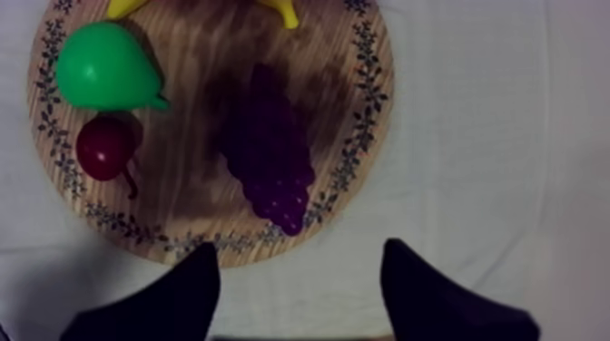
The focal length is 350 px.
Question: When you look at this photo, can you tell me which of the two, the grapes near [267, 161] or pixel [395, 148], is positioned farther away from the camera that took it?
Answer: That's pixel [395, 148].

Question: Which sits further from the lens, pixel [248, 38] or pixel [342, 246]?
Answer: Pixel [342, 246] is deeper.

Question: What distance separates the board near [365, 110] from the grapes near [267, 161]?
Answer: 9.9cm

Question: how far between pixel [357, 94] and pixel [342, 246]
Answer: 13.9cm or so.

